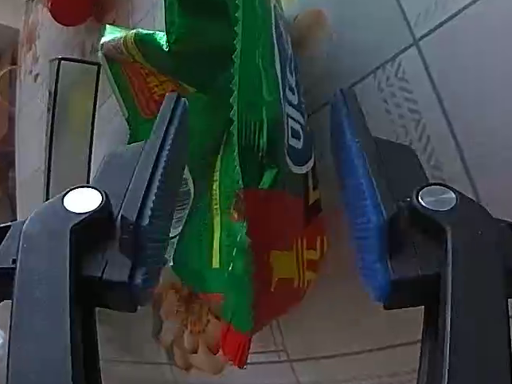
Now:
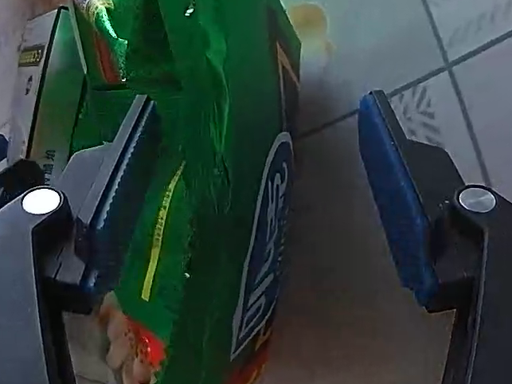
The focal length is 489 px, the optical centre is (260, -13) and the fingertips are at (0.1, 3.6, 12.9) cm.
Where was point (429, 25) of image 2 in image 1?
[400, 12]
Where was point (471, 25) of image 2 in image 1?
[430, 9]
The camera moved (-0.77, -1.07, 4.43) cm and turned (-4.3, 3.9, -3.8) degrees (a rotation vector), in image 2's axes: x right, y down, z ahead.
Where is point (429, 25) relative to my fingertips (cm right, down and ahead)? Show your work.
In image 1: (400, 12)
Lens distortion: small
With the camera's turn undone = (400, 12) rotated by (4.3, -3.9, 3.8) degrees = (364, -17)
Shift in x = 364 - 429 = -65 px
Pixels from centre = 364 - 260 = 104 px
Depth = (focal length * move right - pixels from centre * move ahead) / shift = (489 * (-0.77) - 104 * 4.43) / (-65) = (-376.53 - 460.72) / (-65) = -837.25 / (-65) = 12.9 cm
Right of the camera ~ 4.7 cm
Down from the camera ~ 1.0 cm
From the fingertips = (right, down, depth) - fingertips = (4.7, 1.0, 12.9) - (0.1, 3.6, 12.9) = (4.6, -2.6, 0.0) cm
Between the fingers? no
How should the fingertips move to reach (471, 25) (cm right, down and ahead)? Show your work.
In image 1: (430, 9)
Lens distortion: too large to triangulate
Depth by eye ~ 11.6 cm
Right of the camera ~ 5.4 cm
Down from the camera ~ 1.0 cm
From the fingertips = (right, down, depth) - fingertips = (5.4, 1.0, 11.6) - (0.1, 3.6, 12.9) = (5.3, -2.6, -1.3) cm
Between the fingers? no
